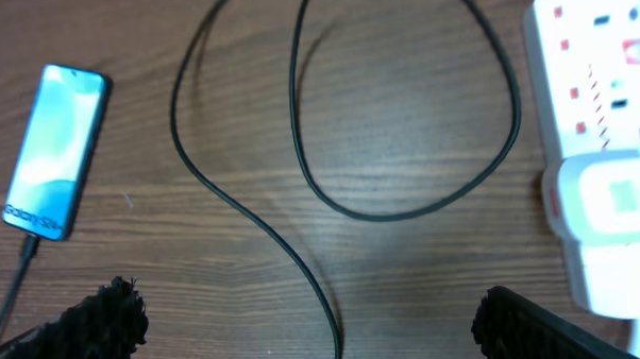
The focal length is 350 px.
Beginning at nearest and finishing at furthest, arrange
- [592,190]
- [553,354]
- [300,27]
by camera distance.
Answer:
1. [553,354]
2. [592,190]
3. [300,27]

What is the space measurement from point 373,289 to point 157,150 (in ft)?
0.706

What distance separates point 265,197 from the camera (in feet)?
0.905

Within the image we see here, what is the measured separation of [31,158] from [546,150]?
0.433m

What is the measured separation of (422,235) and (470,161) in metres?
0.062

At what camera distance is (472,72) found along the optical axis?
250 millimetres

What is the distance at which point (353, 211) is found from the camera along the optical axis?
0.852 feet

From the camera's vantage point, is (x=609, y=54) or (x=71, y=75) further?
(x=71, y=75)

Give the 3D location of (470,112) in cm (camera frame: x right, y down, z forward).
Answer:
(10.8, -4.9, 24.8)

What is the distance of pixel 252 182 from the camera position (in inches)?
10.99

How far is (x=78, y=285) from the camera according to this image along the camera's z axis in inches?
12.08

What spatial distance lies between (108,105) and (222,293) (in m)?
0.202

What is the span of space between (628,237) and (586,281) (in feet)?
0.147

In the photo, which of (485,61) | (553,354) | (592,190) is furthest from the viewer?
(485,61)

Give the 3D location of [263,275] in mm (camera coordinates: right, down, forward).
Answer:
(-45, 75, 271)

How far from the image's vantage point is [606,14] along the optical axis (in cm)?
21.1

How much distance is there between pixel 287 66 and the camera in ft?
0.923

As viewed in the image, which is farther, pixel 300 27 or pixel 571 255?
pixel 300 27

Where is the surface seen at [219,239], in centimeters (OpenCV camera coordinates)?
(-8.2, 4.9, 28.1)

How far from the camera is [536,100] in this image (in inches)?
9.37

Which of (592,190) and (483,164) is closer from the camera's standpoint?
(592,190)

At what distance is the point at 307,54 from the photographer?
278 millimetres

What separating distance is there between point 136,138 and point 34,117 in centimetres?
11.1
